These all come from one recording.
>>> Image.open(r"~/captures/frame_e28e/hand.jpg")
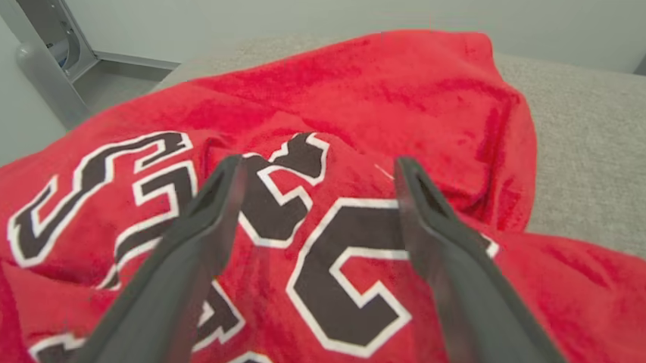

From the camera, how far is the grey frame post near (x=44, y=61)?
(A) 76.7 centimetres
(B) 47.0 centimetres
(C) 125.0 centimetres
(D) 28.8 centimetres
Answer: (B)
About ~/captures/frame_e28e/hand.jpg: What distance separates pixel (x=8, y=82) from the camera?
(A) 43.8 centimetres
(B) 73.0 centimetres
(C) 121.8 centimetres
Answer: (A)
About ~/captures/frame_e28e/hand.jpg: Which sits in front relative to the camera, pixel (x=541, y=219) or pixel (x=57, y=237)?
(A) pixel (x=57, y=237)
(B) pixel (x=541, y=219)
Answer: (A)
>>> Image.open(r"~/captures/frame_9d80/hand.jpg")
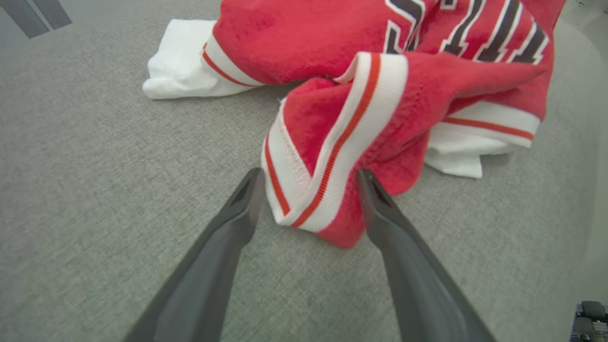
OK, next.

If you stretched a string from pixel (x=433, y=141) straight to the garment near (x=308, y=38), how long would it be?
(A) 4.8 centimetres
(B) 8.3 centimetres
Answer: (B)
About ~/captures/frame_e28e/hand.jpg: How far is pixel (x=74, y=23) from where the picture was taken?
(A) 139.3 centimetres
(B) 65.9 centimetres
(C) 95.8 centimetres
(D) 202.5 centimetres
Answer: (B)
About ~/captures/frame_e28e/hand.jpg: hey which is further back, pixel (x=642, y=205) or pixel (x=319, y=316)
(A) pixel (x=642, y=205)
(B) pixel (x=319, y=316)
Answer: (A)
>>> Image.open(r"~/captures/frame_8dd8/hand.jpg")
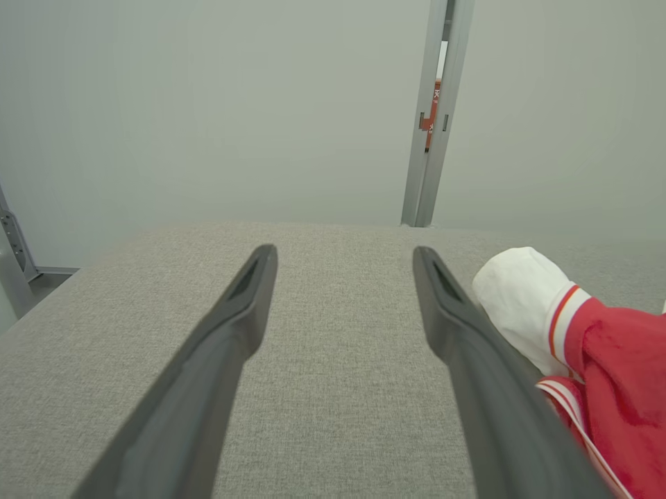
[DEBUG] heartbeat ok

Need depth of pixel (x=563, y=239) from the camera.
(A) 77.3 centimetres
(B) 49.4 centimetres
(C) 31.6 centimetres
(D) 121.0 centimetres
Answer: (B)
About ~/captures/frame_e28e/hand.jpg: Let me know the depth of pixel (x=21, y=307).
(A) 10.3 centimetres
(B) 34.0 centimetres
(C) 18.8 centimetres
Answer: (A)
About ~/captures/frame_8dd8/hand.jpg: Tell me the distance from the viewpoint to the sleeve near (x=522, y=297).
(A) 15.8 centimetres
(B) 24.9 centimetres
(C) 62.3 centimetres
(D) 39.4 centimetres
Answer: (B)
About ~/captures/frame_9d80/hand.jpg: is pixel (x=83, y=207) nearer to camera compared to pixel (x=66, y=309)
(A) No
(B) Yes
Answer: (A)
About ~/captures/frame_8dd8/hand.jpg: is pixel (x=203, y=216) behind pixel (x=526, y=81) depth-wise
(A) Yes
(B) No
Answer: (A)
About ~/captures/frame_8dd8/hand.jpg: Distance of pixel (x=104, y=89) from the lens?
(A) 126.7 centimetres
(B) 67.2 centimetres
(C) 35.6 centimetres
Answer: (B)
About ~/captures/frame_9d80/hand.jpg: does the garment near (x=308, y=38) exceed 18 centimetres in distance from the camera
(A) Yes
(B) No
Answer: (B)
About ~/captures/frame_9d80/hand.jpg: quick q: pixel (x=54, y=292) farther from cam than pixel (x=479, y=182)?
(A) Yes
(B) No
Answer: (B)
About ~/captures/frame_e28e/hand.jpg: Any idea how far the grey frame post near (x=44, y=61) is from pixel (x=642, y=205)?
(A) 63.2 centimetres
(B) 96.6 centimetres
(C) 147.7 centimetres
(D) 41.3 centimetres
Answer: (A)
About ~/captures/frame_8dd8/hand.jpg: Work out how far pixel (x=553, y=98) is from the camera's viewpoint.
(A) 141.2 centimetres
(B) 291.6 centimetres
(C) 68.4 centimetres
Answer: (C)
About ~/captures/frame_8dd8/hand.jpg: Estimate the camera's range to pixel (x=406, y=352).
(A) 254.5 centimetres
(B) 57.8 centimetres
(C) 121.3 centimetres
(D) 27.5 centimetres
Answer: (D)
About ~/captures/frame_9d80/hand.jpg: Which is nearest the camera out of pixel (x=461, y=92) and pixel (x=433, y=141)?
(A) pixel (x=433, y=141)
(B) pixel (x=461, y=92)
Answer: (B)
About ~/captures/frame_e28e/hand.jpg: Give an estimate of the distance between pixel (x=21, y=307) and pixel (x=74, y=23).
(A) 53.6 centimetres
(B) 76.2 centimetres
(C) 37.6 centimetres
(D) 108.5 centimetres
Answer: (B)
